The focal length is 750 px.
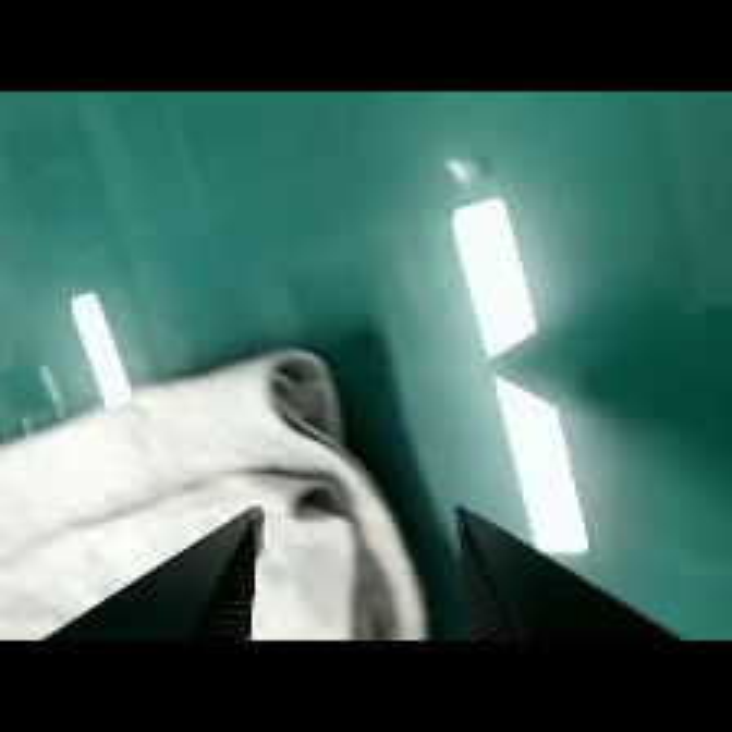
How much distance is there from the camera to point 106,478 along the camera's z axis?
0.32 meters

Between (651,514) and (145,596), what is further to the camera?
(651,514)

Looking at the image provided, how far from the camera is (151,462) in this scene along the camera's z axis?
0.31 meters

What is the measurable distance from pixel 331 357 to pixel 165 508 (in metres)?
0.10

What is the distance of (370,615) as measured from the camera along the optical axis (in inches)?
10.77

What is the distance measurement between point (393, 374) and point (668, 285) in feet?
0.29

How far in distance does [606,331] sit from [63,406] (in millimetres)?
246

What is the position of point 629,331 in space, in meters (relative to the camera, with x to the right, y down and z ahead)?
(0.086, -0.021, 0.208)

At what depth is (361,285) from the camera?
249 mm

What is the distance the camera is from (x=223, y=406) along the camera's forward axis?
277 millimetres

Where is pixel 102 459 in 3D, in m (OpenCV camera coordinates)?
(-0.092, 0.022, 0.320)

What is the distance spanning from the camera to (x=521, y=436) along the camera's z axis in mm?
236

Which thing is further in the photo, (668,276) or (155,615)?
(668,276)

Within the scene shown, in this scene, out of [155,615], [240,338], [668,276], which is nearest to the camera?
[155,615]

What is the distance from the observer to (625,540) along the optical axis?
0.23 m

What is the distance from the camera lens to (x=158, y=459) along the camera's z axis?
30.3 centimetres

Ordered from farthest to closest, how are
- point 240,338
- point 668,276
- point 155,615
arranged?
point 240,338, point 668,276, point 155,615

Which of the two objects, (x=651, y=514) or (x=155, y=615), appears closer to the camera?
(x=155, y=615)

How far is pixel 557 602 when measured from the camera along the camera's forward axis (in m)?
0.14

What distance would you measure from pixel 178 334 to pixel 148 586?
0.17m

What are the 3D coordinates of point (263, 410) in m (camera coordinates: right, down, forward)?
(-0.020, 0.001, 0.267)

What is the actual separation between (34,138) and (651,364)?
246 millimetres

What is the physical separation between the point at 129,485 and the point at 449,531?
13.7 cm
